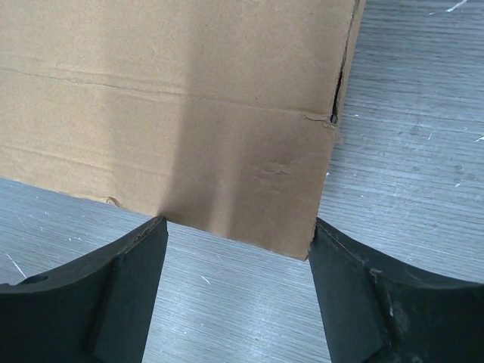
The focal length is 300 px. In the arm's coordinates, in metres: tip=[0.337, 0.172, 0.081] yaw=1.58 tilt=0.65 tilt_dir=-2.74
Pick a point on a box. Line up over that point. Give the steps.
Box: pixel (190, 111)
Going straight down, the gripper lands at: (233, 220)
Gap right in the picture: about -0.016 m
Gap up in the picture: about 0.054 m
Picture right, in the arm's axes = (cos(yaw), sin(yaw)) = (cos(1.58), sin(1.58)) = (-0.009, 1.000)
Picture up, in the arm's axes = (-sin(yaw), cos(yaw)) = (-1.000, -0.009)
Move = gap right * picture right + gap up * picture up = -0.016 * (-0.009, 1.000) + 0.054 * (-1.000, -0.009) = (-0.054, -0.016) m
New position = tip + move = (0.337, 0.172) + (-0.054, -0.016) = (0.283, 0.156) m
Length of the move = sqrt((-0.054)^2 + (-0.016)^2) = 0.056 m
Lined up before the move (within 0.02 m)? 0.056 >= 0.02, so no
